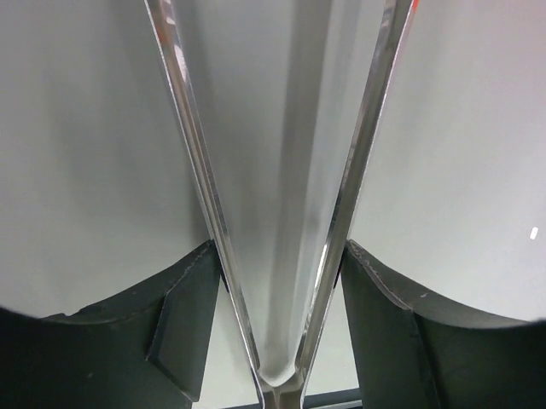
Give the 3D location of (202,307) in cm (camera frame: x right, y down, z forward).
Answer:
(-2.6, 3.5, 11.5)

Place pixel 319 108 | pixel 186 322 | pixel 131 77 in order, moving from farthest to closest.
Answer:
pixel 319 108, pixel 131 77, pixel 186 322

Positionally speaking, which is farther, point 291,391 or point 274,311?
point 291,391

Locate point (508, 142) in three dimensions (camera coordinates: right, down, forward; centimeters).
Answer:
(12.1, -3.3, 17.3)

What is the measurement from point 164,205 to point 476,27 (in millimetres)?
155

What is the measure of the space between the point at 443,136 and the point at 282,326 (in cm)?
12.9

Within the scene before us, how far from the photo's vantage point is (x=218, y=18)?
117mm

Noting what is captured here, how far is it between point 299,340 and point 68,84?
16.7cm

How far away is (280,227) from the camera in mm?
157

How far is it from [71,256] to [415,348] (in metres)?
0.137

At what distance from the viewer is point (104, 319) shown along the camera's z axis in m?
0.062

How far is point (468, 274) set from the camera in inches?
8.19

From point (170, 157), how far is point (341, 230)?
0.281 feet

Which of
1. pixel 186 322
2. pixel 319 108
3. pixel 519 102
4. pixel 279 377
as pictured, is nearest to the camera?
pixel 186 322

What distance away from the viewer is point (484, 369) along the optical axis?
0.048 m

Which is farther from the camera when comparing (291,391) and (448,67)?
(291,391)

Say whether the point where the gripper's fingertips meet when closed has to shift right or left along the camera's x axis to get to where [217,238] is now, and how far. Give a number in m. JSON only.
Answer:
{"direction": "left", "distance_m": 0.027}

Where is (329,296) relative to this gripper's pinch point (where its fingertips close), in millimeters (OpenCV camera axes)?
(27, 29, 28)

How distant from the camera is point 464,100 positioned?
15.6 cm

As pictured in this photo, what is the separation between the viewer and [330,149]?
14.8 cm

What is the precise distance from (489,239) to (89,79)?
0.221 m

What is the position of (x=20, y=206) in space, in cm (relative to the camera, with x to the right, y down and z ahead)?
(-9.9, 0.1, 12.6)

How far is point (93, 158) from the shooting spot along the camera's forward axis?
126 mm

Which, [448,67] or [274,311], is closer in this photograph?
[448,67]

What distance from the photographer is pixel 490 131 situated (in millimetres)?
167

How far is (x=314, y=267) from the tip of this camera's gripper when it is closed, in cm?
3.2

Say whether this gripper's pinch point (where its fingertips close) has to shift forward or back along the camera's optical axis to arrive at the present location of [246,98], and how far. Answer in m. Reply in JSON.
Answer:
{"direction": "back", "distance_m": 0.019}
